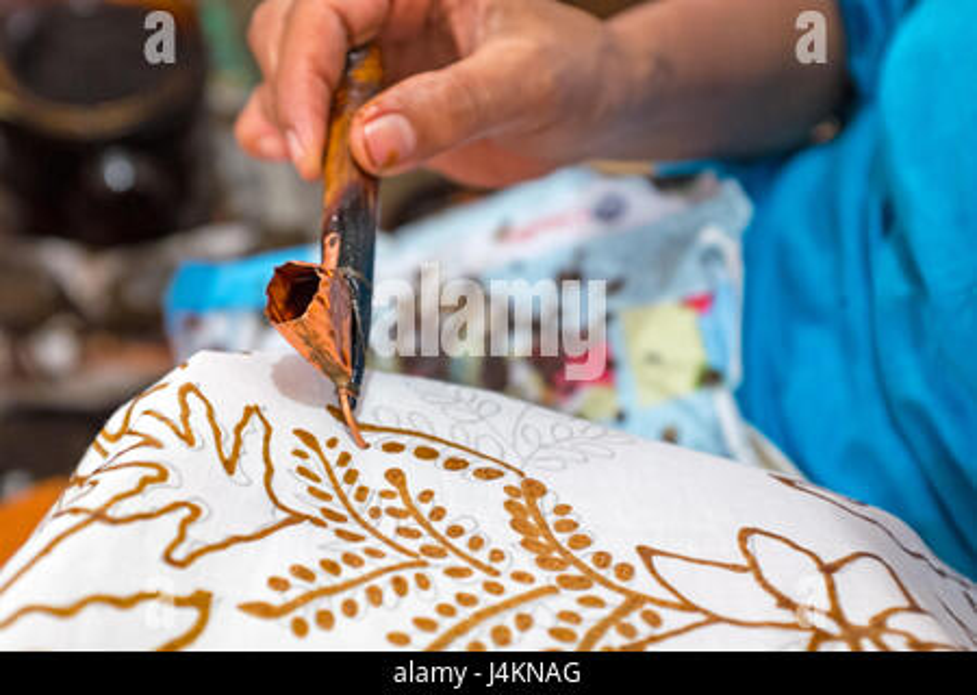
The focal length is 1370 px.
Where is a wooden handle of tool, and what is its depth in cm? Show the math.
Position in the image: (348, 172)
Edge pixels: (344, 266), (357, 48)
Size in pixels = √((357 - 344)² + (266 - 48)²) = 218 px
Real size ≈ 7.5 cm
Depth = focal length × real size / size in pixels = 1370 × 7.5 / 218 = 47.1 cm
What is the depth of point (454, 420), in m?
0.45
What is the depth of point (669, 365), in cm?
59.8
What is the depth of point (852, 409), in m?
0.54
